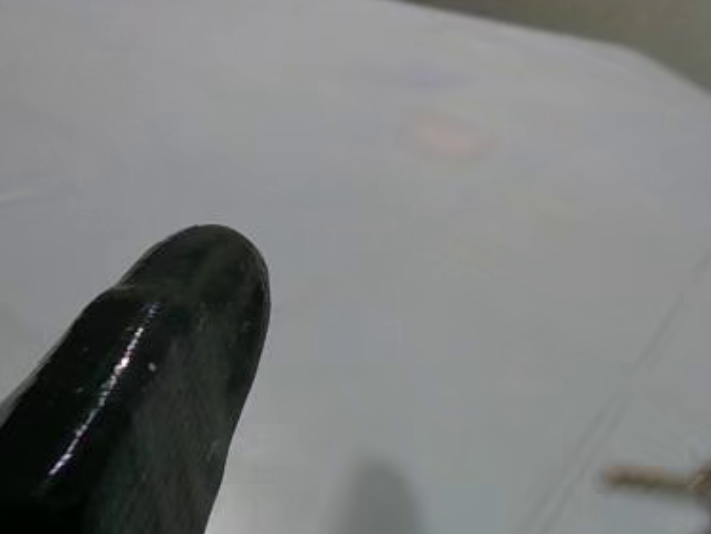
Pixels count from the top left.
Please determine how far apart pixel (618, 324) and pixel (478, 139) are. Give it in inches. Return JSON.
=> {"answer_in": 7.7}
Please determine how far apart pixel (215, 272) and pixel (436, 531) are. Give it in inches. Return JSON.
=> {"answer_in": 5.1}
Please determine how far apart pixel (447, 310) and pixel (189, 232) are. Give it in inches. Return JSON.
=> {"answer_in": 7.7}
